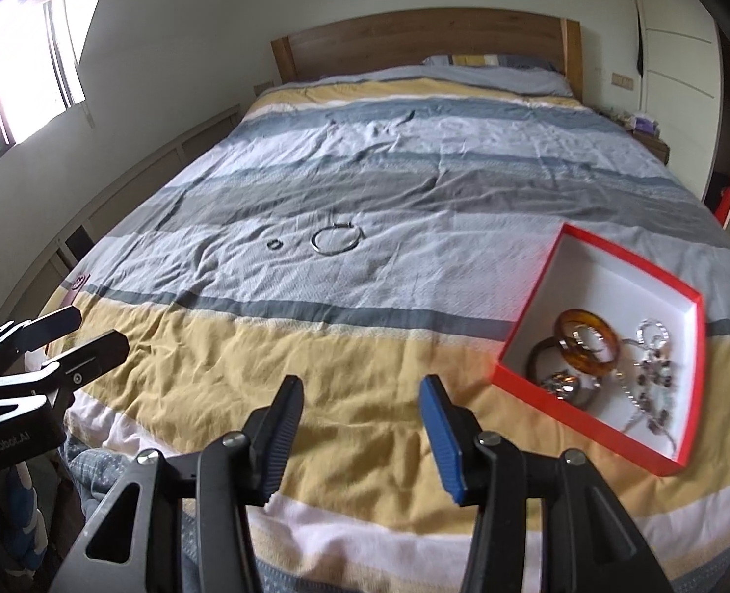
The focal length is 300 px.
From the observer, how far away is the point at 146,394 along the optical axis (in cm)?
27.1

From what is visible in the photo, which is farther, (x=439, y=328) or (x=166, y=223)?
(x=166, y=223)

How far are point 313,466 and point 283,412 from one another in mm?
144

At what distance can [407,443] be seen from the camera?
0.211m

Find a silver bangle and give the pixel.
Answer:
(335,240)

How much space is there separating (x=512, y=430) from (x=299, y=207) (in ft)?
1.460

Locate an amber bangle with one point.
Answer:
[587, 343]

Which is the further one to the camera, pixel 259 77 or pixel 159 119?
pixel 259 77

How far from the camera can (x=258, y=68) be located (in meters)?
1.551

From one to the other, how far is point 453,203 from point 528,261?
155 millimetres

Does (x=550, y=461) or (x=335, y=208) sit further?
(x=335, y=208)

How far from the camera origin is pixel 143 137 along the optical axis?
115.7 cm

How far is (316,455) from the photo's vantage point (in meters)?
0.208

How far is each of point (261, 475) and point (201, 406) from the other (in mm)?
218

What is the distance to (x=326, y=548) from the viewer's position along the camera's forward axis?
0.464 ft

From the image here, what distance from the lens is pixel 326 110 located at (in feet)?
3.585

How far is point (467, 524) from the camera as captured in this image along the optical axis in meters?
0.153

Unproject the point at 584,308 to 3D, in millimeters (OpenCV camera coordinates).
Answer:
(227, 11, 252)

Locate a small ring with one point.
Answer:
(274,244)

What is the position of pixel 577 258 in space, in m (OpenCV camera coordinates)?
(0.252, -0.047, 0.292)

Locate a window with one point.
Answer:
(18, 71)
